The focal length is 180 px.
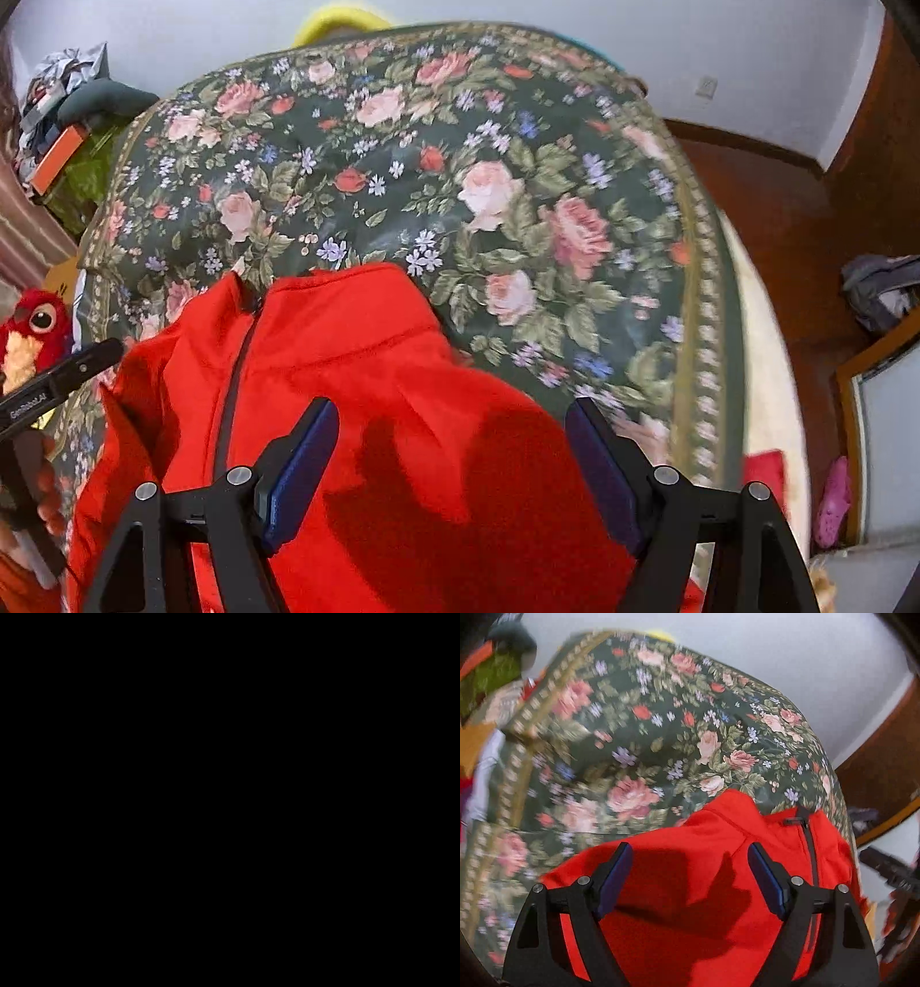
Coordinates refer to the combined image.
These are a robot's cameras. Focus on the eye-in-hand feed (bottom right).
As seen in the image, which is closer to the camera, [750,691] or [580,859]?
[580,859]

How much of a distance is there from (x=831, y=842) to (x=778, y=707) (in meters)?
0.307

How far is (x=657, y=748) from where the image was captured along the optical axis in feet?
0.641

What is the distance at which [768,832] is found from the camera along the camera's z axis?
0.161 m

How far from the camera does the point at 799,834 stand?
6.56 inches

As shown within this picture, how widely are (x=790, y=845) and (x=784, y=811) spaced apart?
0.209 feet

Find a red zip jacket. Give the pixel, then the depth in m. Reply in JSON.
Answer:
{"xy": [718, 848], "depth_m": 0.146}

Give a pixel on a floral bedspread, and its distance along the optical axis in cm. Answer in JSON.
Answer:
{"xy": [638, 751], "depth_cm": 18.5}

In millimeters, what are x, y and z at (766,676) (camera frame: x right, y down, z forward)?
(494, -776, 851)

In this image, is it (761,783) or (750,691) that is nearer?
(761,783)

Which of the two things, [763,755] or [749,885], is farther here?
[763,755]

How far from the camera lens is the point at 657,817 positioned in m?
0.212

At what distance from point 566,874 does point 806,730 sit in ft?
1.505

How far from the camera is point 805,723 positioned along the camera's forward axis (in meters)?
0.310

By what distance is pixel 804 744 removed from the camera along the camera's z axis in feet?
0.885

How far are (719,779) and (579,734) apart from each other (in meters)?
0.180

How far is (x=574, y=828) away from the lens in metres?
0.177

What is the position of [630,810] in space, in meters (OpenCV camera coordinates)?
(-0.073, 0.014, 0.207)

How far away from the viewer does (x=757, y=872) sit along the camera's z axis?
0.301 ft
